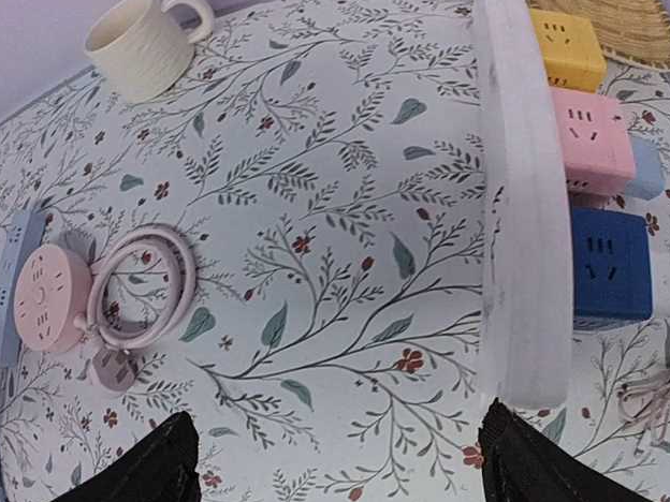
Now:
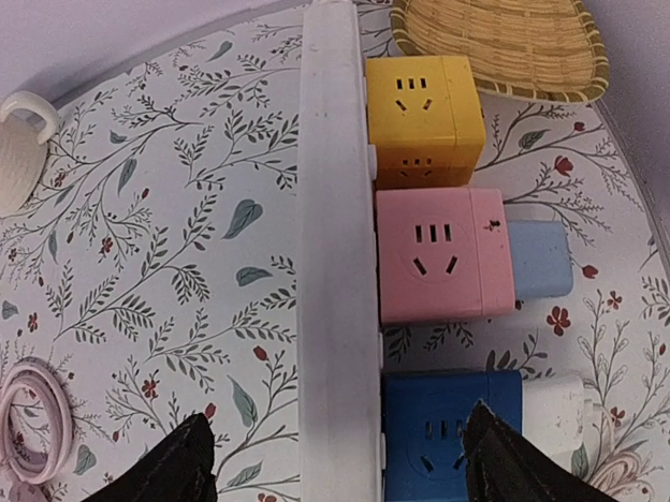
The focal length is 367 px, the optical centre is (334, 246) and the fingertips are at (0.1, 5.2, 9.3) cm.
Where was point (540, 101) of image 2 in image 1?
[634, 64]
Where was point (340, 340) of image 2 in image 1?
[542, 150]
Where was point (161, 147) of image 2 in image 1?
[326, 54]
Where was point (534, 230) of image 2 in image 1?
[638, 140]
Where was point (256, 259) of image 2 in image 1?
[421, 141]
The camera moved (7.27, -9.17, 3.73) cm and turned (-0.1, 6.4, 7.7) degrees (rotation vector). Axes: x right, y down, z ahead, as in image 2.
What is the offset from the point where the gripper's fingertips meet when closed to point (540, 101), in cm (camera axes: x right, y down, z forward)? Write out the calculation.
Same point in image 1: (634, 64)
Lens distortion: too large to triangulate
Estimated depth ≈ 19.3 cm
Right of the camera ≈ 13.0 cm
Down from the camera ≈ -9.1 cm
From the fingertips = (right, down, depth) - fingertips = (13.0, -9.1, 19.3) - (0.1, 5.2, 9.3) = (12.9, -14.3, 10.0) cm
Between the fingers? no
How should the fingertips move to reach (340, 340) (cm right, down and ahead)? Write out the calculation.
Same point in image 1: (542, 150)
Lens distortion: too large to triangulate
Estimated depth ≈ 12.7 cm
Right of the camera = (x - centre x) * depth / focal length = (340 - 334) * 12.7 / 367 = 0.2 cm
Down from the camera = (y - centre y) * depth / focal length = (340 - 246) * 12.7 / 367 = 3.3 cm
From the fingertips = (right, down, depth) - fingertips = (0.2, 3.3, 12.7) - (0.1, 5.2, 9.3) = (0.1, -1.9, 3.4) cm
Between the fingers? no
